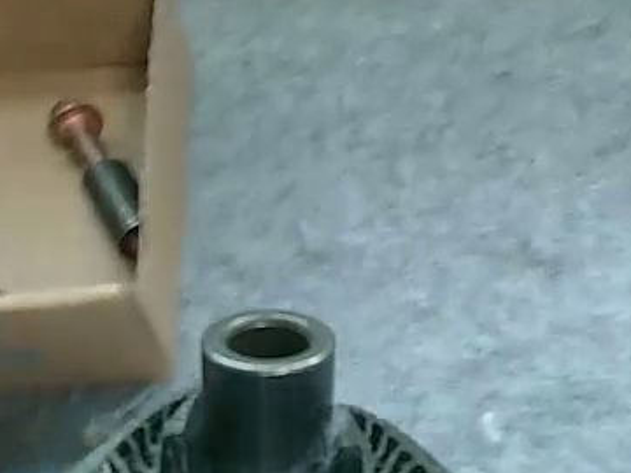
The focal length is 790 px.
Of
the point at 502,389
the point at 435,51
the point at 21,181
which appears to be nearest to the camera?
the point at 502,389

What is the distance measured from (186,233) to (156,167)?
0.129ft

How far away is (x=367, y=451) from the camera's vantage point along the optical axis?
11.1 cm

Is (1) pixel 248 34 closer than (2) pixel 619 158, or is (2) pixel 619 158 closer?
(2) pixel 619 158

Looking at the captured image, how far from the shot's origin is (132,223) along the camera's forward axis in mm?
262

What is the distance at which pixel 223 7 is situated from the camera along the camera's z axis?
0.35 metres

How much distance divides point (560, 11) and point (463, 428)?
0.616ft

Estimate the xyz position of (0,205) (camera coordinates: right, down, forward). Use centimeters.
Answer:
(-11.6, -1.1, 29.2)

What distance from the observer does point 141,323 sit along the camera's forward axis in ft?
0.71

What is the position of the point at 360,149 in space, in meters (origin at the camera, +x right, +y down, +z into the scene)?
(0.017, -0.032, 0.294)

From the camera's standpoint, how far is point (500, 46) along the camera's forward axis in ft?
1.05

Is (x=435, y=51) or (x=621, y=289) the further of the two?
(x=435, y=51)

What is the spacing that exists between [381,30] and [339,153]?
69 millimetres

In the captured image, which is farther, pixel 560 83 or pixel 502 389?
pixel 560 83

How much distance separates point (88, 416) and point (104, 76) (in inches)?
5.90

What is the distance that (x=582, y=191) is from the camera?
0.898ft

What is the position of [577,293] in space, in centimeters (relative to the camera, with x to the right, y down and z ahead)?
(8.3, 1.8, 25.1)

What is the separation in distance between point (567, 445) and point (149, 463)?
0.16 metres

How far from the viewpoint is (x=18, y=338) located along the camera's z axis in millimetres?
219

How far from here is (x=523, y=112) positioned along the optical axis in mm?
298

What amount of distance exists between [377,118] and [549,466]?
0.14m

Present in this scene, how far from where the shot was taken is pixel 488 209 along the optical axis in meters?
0.27

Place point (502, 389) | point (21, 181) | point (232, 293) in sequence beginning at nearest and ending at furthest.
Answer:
point (502, 389) → point (232, 293) → point (21, 181)
